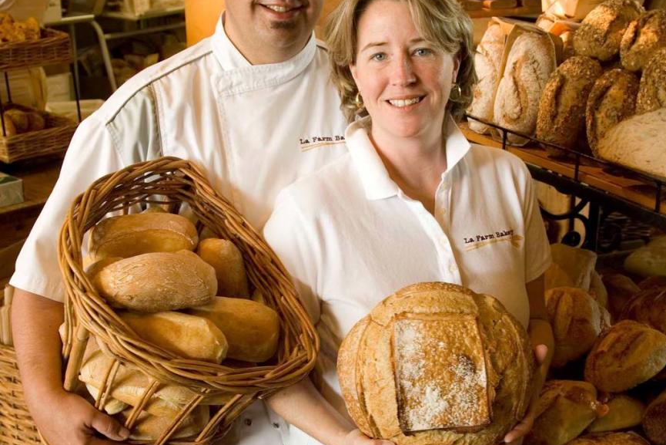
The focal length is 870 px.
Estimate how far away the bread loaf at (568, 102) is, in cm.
168.4
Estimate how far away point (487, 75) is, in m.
1.861
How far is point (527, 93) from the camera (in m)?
1.764
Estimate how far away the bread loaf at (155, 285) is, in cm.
120.2
